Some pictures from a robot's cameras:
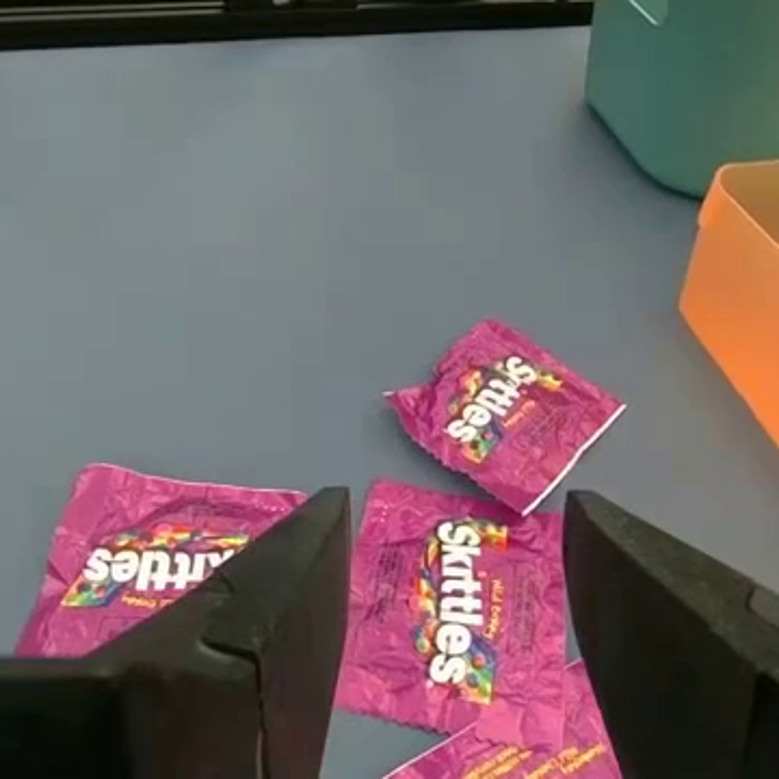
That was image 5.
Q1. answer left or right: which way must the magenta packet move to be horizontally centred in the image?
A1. left

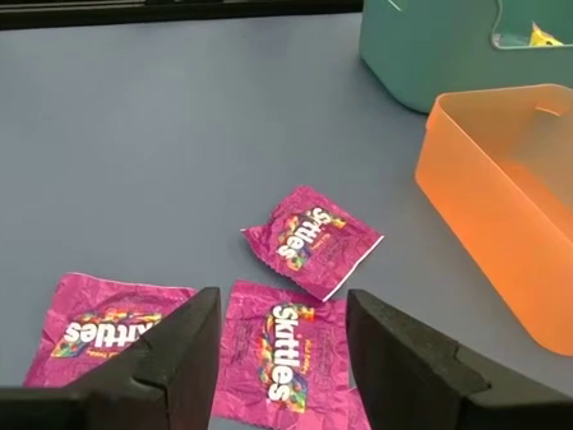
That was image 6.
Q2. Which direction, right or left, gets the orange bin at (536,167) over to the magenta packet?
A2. left

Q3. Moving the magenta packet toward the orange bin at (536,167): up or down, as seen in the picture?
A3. up

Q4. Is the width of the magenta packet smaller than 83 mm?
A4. yes

